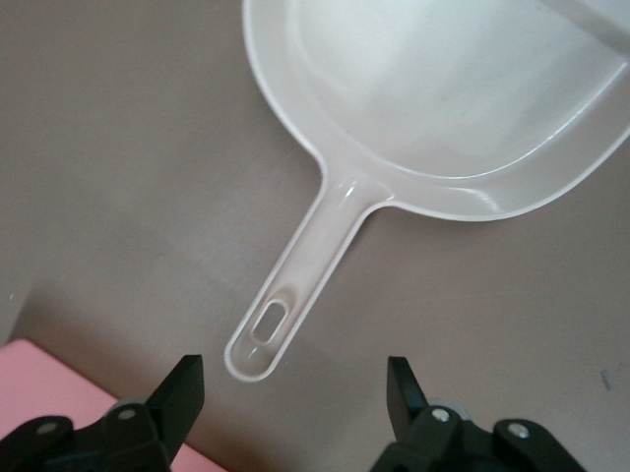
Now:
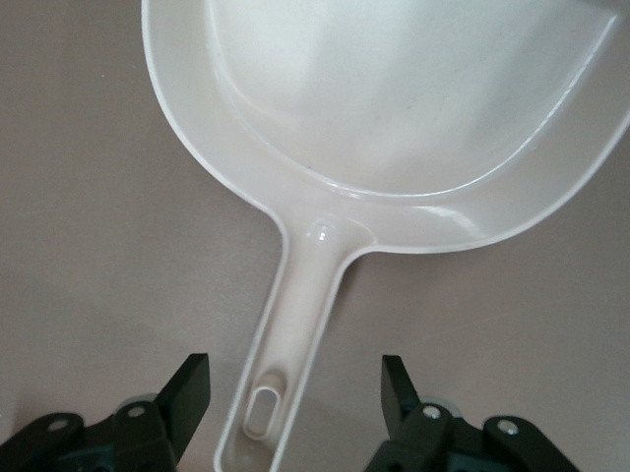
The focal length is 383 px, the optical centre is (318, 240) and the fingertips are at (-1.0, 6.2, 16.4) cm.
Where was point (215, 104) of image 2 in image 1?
[282, 56]
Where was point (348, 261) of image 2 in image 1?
[370, 210]
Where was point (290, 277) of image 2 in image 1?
[318, 216]
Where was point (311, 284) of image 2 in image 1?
[335, 224]
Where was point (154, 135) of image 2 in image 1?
[218, 71]
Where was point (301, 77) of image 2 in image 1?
[360, 54]
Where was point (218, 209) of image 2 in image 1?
[258, 151]
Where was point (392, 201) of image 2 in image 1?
[411, 175]
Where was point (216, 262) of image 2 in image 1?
[245, 196]
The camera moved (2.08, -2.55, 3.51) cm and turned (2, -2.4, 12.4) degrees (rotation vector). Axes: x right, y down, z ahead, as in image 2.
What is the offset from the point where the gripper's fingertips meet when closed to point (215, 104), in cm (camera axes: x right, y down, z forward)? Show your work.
Same point in image 1: (282, 56)
Lens distortion: small
Without the rotation = (282, 56) rotated by (-2, 2.4, -12.4) degrees = (262, 83)
Parallax in x = 262 - 215 = 47 px
Pixels from centre = 262 - 318 = -56 px
Depth = (focal length * move right - pixels from centre * move ahead) / parallax = (383 * 2.08 - (-56) * 3.51) / 47 = (796.64 - (-196.56)) / 47 = 993.2 / 47 = 21.1 cm
Right of the camera = (x - centre x) * depth / focal length = (215 - 318) * 21.1 / 383 = -5.7 cm
Down from the camera = (y - centre y) * depth / focal length = (104 - 240) * 21.1 / 383 = -7.5 cm
Offset = (right, down, depth) - fingertips = (-5.7, -7.5, 21.1) - (-1.0, 6.2, 16.4) = (-4.7, -13.7, 4.7) cm
Would the fingertips close on that exact spot? no
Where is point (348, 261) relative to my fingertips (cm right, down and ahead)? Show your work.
Same point in image 1: (370, 210)
Lens distortion: small
Without the rotation = (370, 210) rotated by (-2, 2.4, -12.4) degrees = (380, 211)
Parallax in y = 211 - 261 = -50 px
Pixels from centre = 211 - 240 = -29 px
Depth = (focal length * move down - pixels from centre * move ahead) / parallax = (383 * (-2.55) - (-29) * 3.51) / (-50) = (-976.65 - (-101.79)) / (-50) = -874.86 / (-50) = 17.5 cm
Right of the camera = (x - centre x) * depth / focal length = (348 - 318) * 17.5 / 383 = 1.4 cm
Down from the camera = (y - centre y) * depth / focal length = (261 - 240) * 17.5 / 383 = 1.0 cm
Offset = (right, down, depth) - fingertips = (1.4, 1.0, 17.5) - (-1.0, 6.2, 16.4) = (2.4, -5.2, 1.1) cm
Would the fingertips close on that exact spot? no
